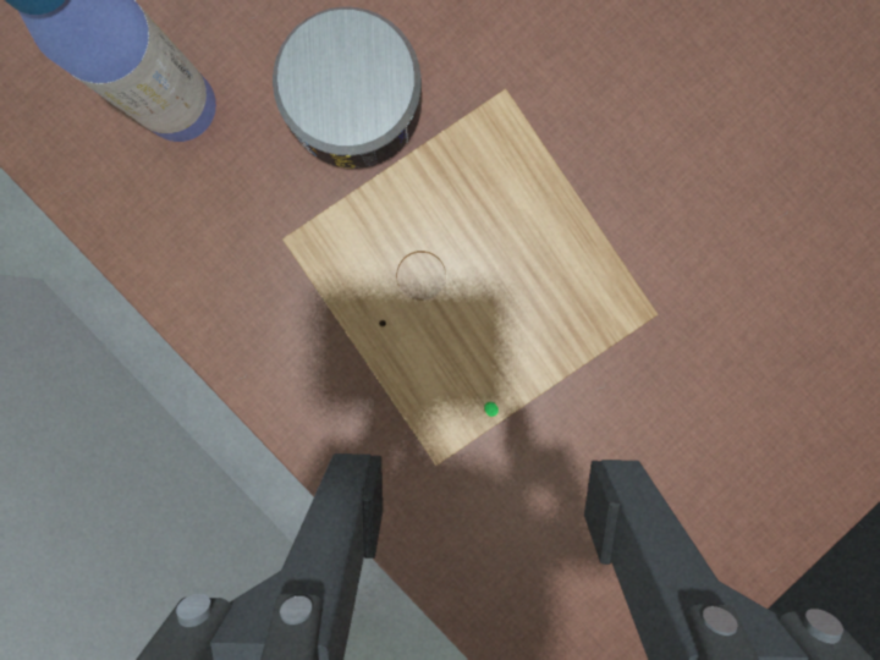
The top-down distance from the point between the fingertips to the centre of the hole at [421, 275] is 7 centimetres.
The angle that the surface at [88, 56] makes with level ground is 69°.
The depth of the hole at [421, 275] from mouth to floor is 1 centimetre.
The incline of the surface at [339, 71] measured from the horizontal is 0°.
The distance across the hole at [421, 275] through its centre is 3 centimetres.
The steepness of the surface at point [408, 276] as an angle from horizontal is 0°.
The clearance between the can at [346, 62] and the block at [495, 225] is 1 centimetre.
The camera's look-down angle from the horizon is 89°.
